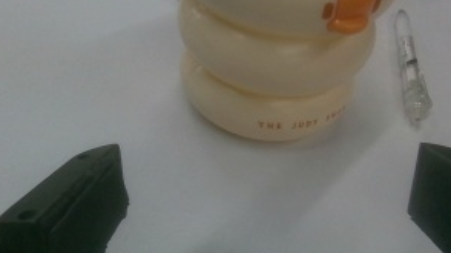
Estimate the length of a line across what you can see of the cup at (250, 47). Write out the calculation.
True size ≈ 9.2 cm
Opposite edges: (184, 47), (371, 47)
Size in pixels = 371 − 184 = 187 px
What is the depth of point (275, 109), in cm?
16.5
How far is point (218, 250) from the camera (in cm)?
14.8
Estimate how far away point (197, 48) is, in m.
0.159
